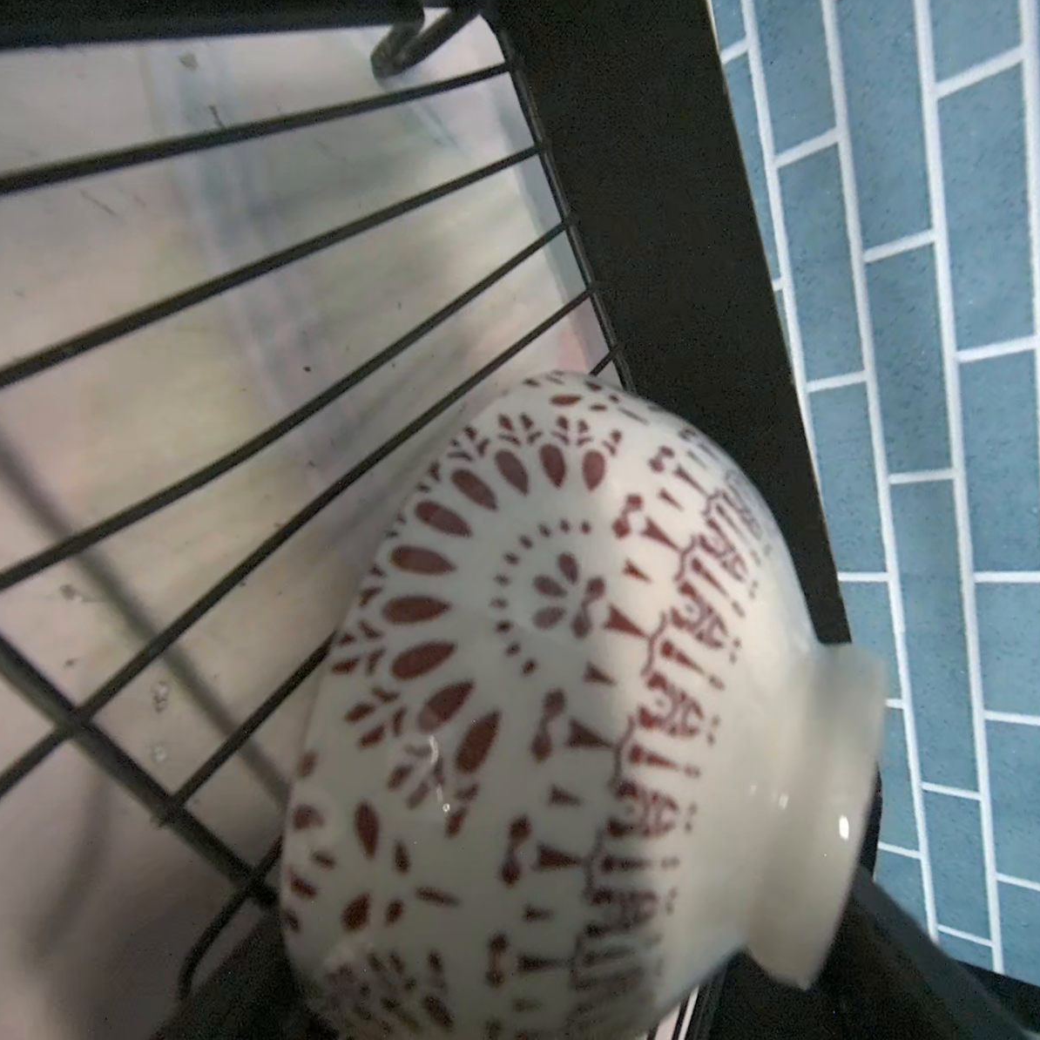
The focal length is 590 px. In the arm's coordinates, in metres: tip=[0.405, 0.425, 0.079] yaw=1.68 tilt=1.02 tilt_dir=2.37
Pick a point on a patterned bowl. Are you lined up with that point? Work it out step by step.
Patterned bowl: at (581, 802)
Where the gripper would land, going straight down: (359, 806)
Gap right in the image ≈ -0.029 m, ignoring height (the point only appears right of the landing spot because of the viewpoint)
Gap up in the image ≈ 0.022 m
Image right, in the arm's axes = (cos(yaw), sin(yaw)) = (cos(1.68), sin(1.68)) = (-0.109, 0.994)
Image up, in the arm's axes = (-sin(yaw), cos(yaw)) = (-0.994, -0.109)
Move = gap right * image right + gap up * image up = -0.029 * (-0.109, 0.994) + 0.022 * (-0.994, -0.109) = (-0.019, -0.031) m
Goal = tip + move = (0.405, 0.425) + (-0.019, -0.031) = (0.386, 0.394) m
Length of the move = sqrt((-0.019)^2 + (-0.031)^2) = 0.036 m
Lined up (within 0.02 m)? 0.036 >= 0.02, so no
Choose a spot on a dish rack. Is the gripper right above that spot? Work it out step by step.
Dish rack: at (610, 65)
Where the gripper would land, going straight down: (359, 806)
Gap right in the image ≈ 0.031 m
Gap up in the image ≈ 0.162 m
Image right, in the arm's axes = (cos(yaw), sin(yaw)) = (cos(1.68), sin(1.68)) = (-0.109, 0.994)
Image up, in the arm's axes = (-sin(yaw), cos(yaw)) = (-0.994, -0.109)
Move = gap right * image right + gap up * image up = 0.031 * (-0.109, 0.994) + 0.162 * (-0.994, -0.109) = (-0.164, 0.013) m
Goal = tip + move = (0.405, 0.425) + (-0.164, 0.013) = (0.241, 0.438) m
Length of the move = sqrt((-0.164)^2 + 0.013^2) = 0.165 m
Lined up (within 0.02 m)? 0.165 >= 0.02, so no
